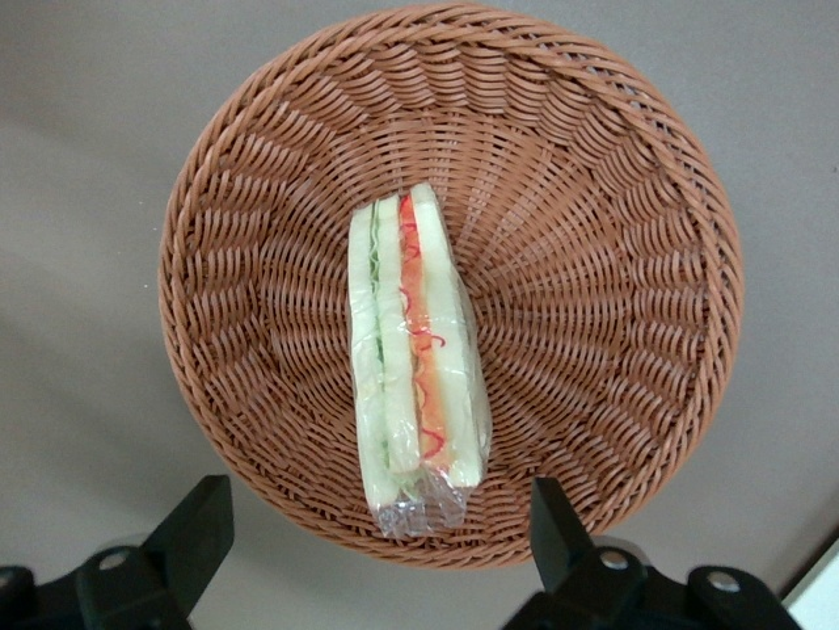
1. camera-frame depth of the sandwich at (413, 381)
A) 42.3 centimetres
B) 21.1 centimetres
B) 21.1 centimetres
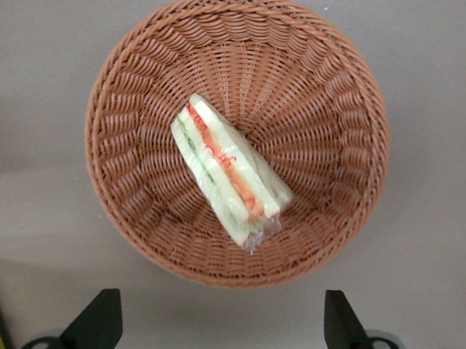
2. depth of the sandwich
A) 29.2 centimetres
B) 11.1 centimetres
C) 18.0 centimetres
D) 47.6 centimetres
A) 29.2 centimetres
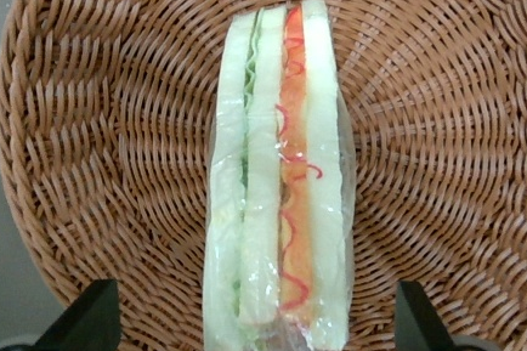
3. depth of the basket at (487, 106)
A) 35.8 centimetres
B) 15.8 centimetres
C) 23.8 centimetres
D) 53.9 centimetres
C) 23.8 centimetres
